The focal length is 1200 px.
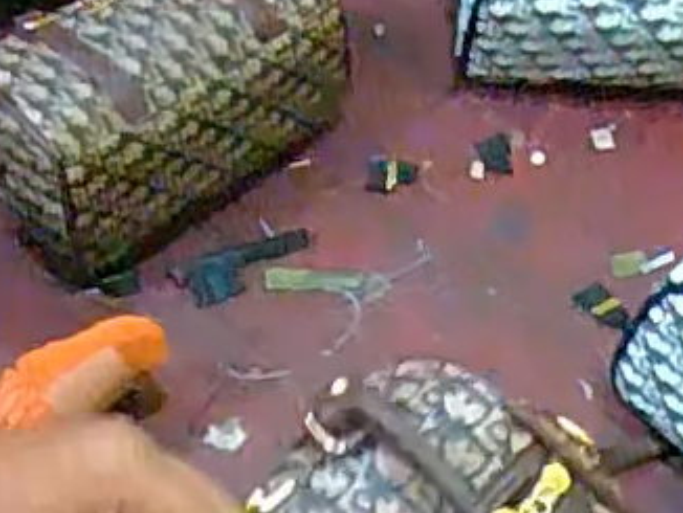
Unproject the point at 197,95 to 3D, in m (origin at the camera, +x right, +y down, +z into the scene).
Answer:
(-0.087, -0.098, 0.721)

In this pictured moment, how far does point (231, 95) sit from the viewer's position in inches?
28.64

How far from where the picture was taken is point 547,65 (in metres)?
0.841

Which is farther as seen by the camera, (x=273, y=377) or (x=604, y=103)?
(x=604, y=103)

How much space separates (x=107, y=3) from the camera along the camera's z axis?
744 mm

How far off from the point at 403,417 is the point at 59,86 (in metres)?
0.351

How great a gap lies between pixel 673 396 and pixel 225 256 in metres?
0.299

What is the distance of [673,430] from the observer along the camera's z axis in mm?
670

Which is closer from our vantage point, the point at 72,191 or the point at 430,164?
the point at 72,191

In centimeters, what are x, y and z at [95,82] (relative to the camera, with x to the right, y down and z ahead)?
(-14.8, -10.5, 71.0)

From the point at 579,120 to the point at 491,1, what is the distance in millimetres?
121

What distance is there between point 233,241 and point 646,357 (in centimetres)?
28.1

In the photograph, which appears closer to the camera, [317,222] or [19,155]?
[19,155]

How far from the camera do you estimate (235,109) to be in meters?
0.728

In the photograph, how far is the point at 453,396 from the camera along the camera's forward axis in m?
0.454

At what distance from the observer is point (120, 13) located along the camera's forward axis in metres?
0.737

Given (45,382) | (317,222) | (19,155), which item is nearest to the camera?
(45,382)

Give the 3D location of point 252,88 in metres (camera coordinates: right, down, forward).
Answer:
(-0.055, -0.103, 0.732)

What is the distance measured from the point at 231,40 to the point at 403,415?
1.163 ft

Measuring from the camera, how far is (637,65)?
831 mm

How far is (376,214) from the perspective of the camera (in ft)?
2.715

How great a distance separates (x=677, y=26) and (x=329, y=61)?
0.225 m

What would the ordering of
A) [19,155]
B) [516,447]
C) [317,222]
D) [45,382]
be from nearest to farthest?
1. [516,447]
2. [45,382]
3. [19,155]
4. [317,222]
